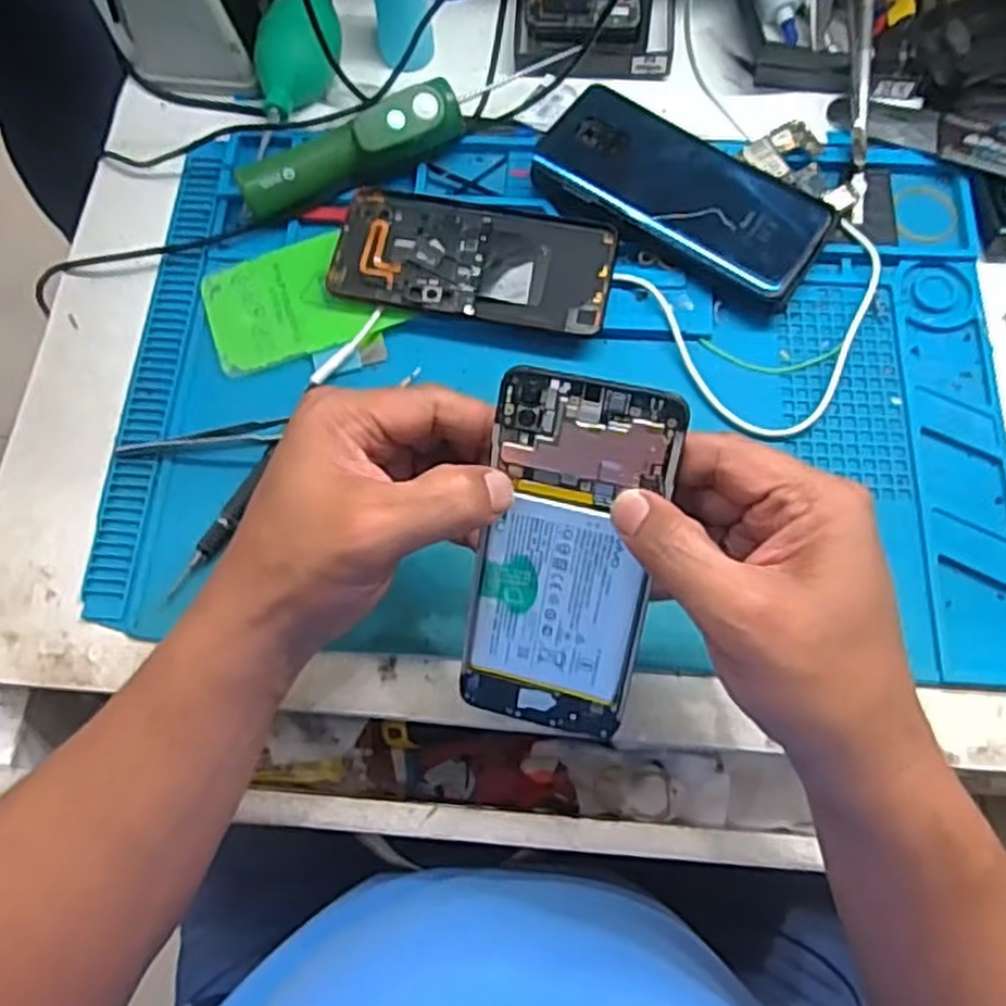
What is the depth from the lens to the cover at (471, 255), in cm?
46.2
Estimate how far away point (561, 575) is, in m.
0.33
